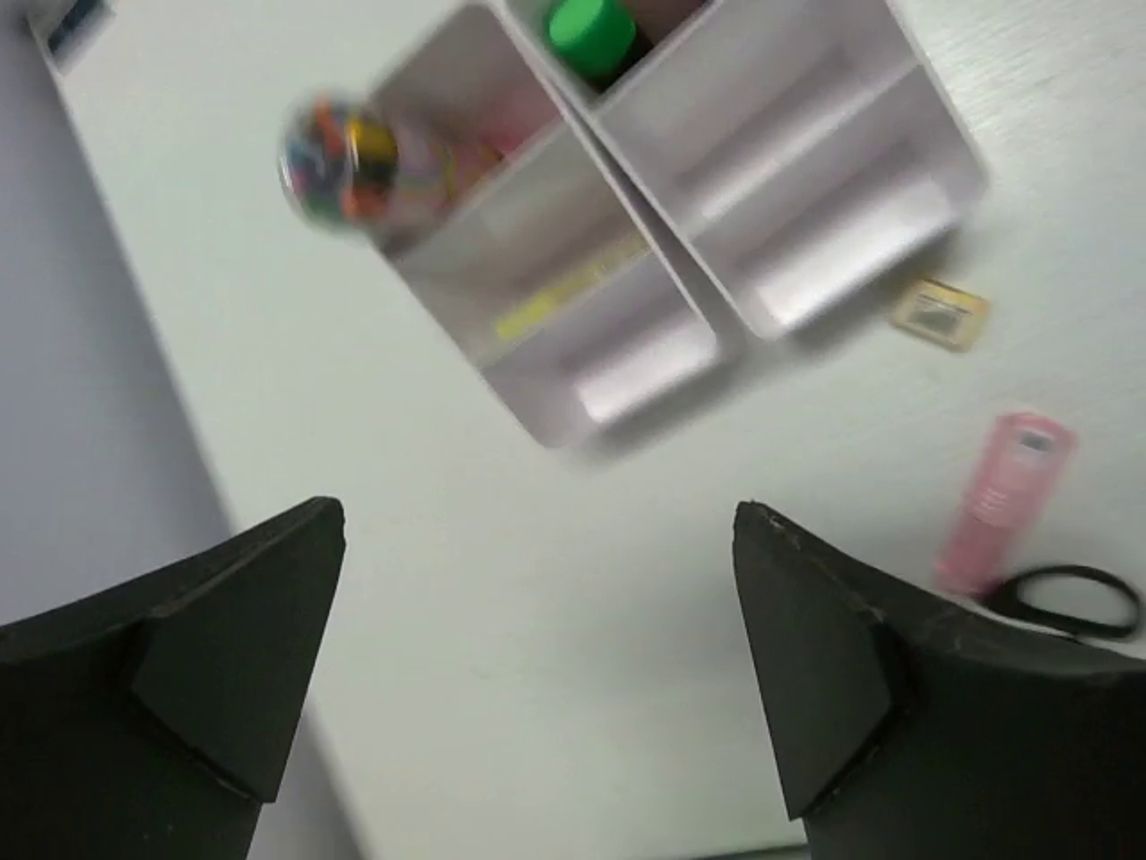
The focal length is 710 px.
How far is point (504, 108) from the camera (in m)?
0.296
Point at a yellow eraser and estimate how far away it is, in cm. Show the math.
Location: (937, 312)
Endpoints: (905, 297), (979, 329)
Size in pixels = √((979 - 905)² + (329 - 297)²) = 81 px
Physical size ≈ 3.4 cm
Depth = focal length · physical size / size in pixels = 710 · 3.4 / 81 = 29.8 cm
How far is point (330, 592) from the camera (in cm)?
14.5
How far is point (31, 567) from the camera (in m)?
0.426
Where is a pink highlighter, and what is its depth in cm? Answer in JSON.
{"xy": [1028, 448], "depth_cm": 29.0}
